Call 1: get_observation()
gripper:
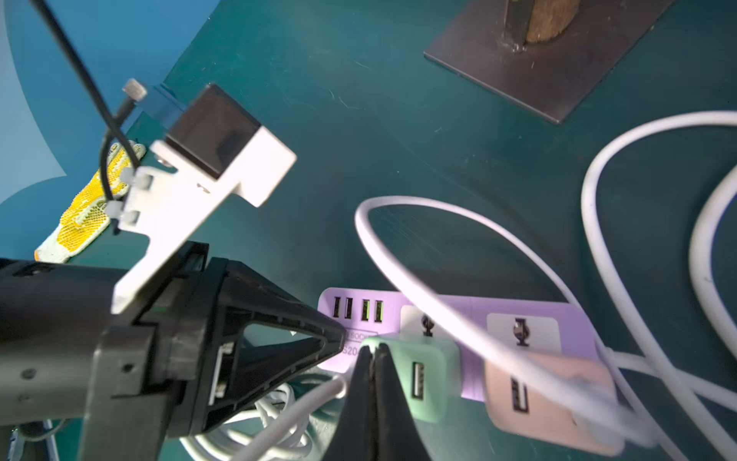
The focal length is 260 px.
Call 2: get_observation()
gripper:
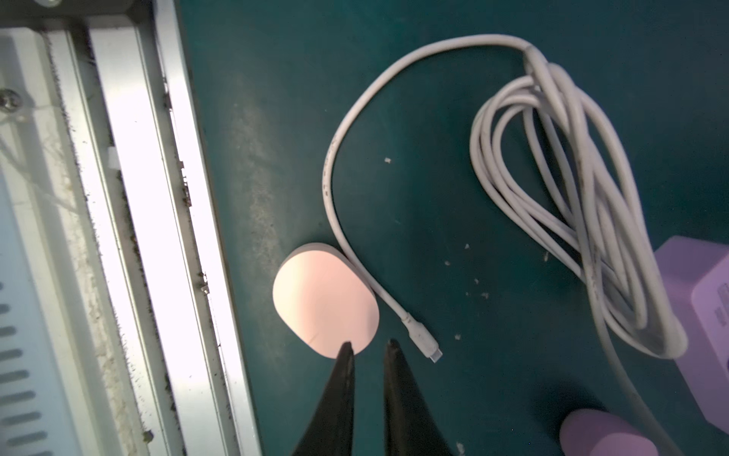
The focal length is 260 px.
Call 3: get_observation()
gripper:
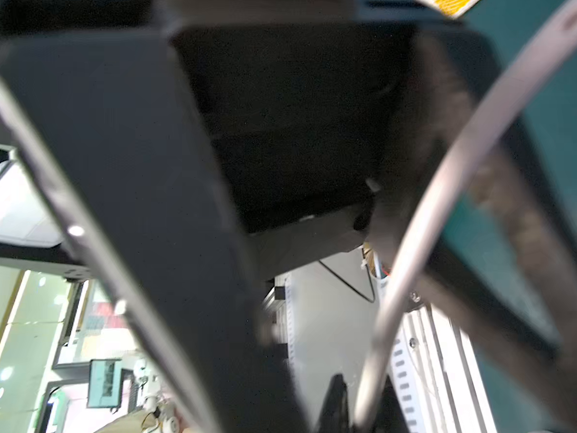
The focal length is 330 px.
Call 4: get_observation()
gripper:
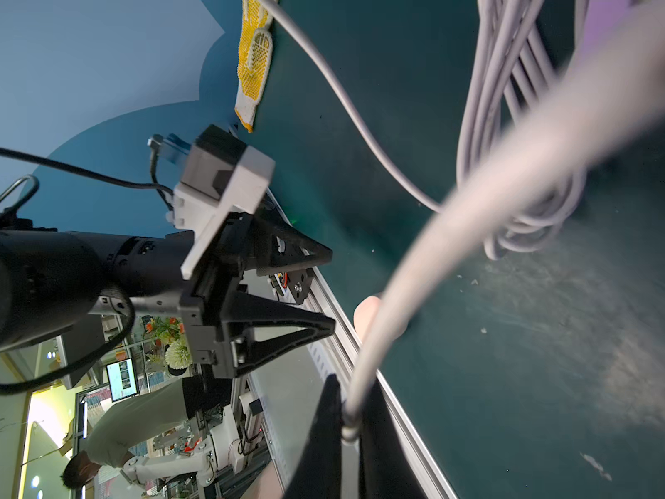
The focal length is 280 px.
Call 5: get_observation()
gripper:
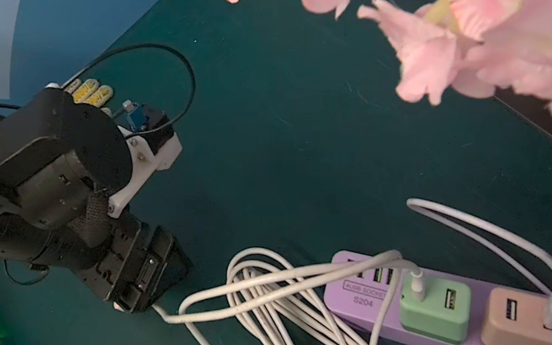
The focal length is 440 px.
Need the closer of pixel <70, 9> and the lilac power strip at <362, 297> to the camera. the lilac power strip at <362, 297>
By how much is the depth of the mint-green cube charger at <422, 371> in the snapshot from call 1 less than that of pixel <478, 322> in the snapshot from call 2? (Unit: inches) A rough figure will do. 3 inches
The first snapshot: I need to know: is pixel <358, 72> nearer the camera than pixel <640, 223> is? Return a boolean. false
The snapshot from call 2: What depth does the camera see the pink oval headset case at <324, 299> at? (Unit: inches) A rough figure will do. approximately 5 inches
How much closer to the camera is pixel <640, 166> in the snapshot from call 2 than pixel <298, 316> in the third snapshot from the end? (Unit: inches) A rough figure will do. 20 inches
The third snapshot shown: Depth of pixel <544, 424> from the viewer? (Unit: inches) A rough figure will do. approximately 8 inches
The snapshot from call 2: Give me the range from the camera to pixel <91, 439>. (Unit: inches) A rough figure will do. approximately 5 inches
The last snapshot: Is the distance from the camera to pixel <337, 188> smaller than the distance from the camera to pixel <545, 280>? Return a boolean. false
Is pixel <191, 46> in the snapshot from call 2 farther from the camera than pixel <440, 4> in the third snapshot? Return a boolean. false
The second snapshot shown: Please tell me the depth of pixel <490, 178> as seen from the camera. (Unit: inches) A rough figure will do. approximately 6 inches
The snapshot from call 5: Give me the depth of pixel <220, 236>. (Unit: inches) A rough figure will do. approximately 18 inches
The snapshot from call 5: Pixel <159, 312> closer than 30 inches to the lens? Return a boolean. true
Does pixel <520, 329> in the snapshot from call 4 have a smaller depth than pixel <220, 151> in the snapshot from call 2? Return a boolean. false
